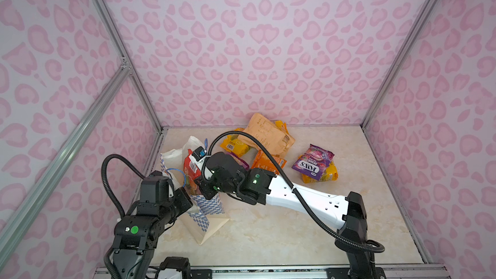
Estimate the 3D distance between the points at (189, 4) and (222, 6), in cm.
12.3
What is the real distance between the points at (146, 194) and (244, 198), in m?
0.226
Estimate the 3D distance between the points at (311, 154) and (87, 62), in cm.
94.3
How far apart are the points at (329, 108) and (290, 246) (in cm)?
74.5
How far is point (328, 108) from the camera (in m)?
1.181
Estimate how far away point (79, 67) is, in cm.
70.6
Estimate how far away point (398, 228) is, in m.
0.871
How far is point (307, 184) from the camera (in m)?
0.998
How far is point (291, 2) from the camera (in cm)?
80.8
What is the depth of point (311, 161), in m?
0.984
